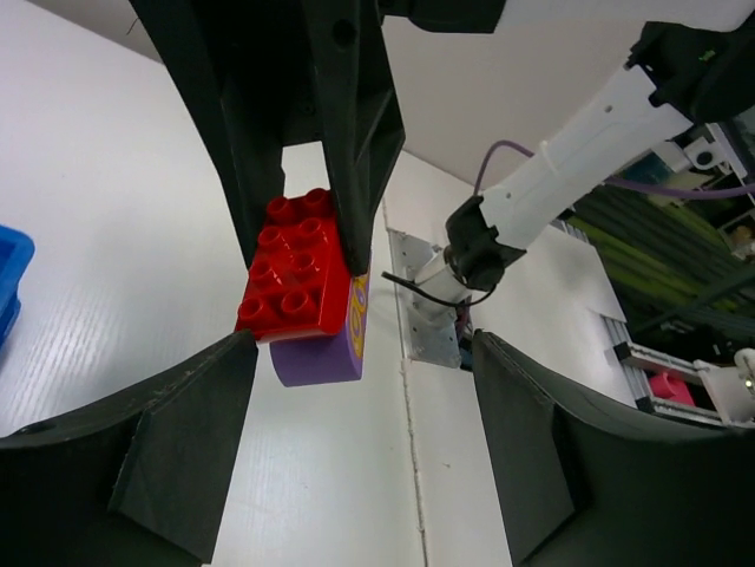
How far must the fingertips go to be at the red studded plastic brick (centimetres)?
3.0cm.
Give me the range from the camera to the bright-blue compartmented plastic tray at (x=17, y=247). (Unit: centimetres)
29.5cm.
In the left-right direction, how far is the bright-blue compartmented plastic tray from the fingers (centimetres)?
22.7cm to the left.
